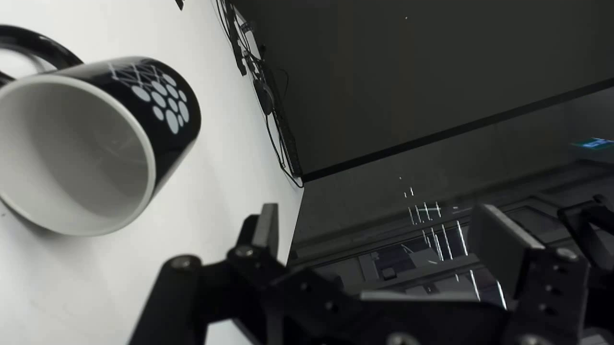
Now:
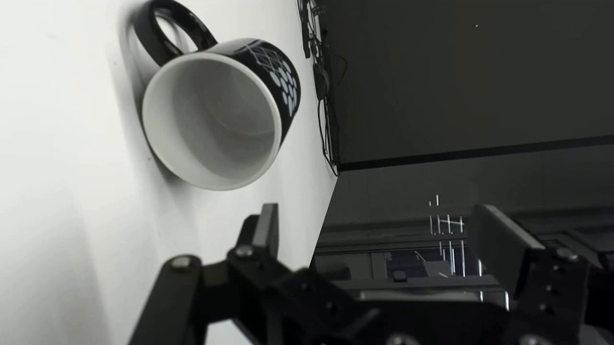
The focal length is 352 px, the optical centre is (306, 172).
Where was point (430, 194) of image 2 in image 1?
[403, 187]
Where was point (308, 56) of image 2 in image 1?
[244, 73]
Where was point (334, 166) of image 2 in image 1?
[296, 178]
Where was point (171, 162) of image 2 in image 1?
[33, 212]
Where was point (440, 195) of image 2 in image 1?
[413, 186]
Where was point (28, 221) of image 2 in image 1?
out of view
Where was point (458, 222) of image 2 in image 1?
[435, 208]
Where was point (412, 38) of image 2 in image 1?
[347, 38]
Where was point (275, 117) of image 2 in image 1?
[140, 136]
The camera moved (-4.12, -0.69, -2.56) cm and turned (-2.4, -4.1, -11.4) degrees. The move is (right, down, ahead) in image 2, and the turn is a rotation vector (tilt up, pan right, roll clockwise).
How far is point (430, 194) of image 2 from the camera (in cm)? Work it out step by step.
Same point in image 1: (403, 187)
Lens distortion: small
With the camera's turn undone = (403, 187) rotated by (2.4, 4.1, 11.4) degrees = (427, 194)
Parallax in x = 427 - 430 = -3 px, too small to triangulate
Depth ~ 343.5 cm
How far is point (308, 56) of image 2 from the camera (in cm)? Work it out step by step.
Same point in image 1: (244, 73)
Lens distortion: small
With the camera's turn undone = (244, 73) rotated by (2.4, 4.1, 11.4) degrees = (291, 50)
Parallax in x = 291 - 308 = -17 px
Pixels from centre = 291 - 306 = -15 px
Depth = (focal length * move right - pixels from centre * move ahead) / parallax = (352 * (-4.12) - (-15) * (-2.56)) / (-17) = (-1450.24 - 38.4) / (-17) = -1488.64 / (-17) = 87.6 cm
